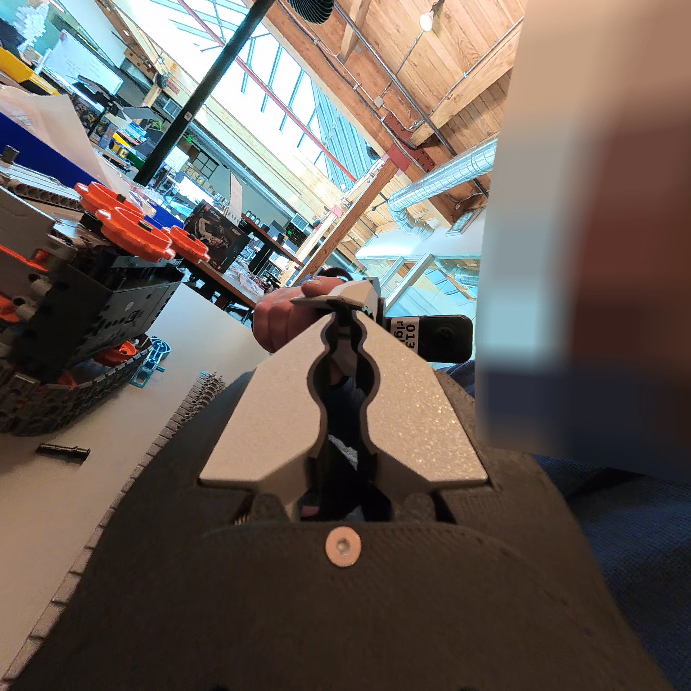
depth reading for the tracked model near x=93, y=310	16 cm
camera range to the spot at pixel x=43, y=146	34 cm
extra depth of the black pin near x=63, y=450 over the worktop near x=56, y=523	3 cm
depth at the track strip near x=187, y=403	29 cm
